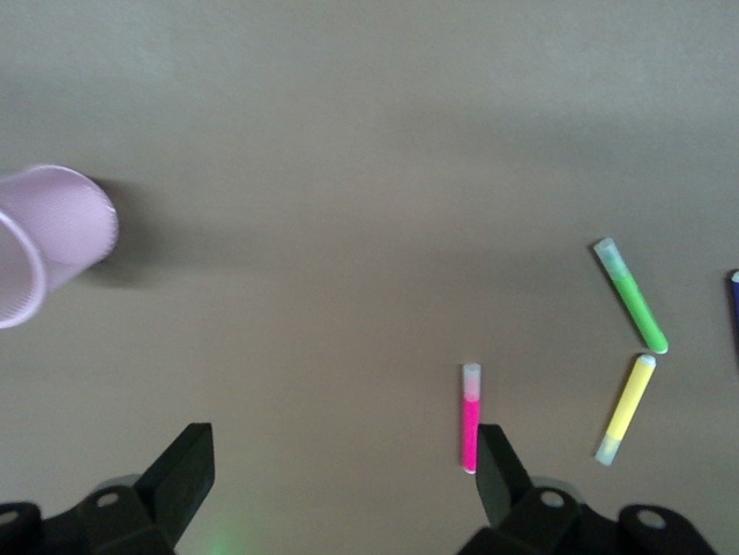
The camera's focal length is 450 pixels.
The hand-frame displacement from the fingertips to the pink cup seen at (58, 219) is 201 millimeters left, 93 millimeters up and 141 millimeters forward.
The forward offset of the pink marker seen at (470, 370) from the gripper's fingertips along the gripper's pointing direction is 257 millimeters.
The left/right displacement of the pink marker seen at (470, 370) relative to the tool tip is 102 millimeters right.
The yellow marker seen at (644, 364) is positioned to the gripper's right.
Counting only the direction the gripper points, the yellow marker seen at (644, 364) is ahead of the jaw tips by 248 millimeters.
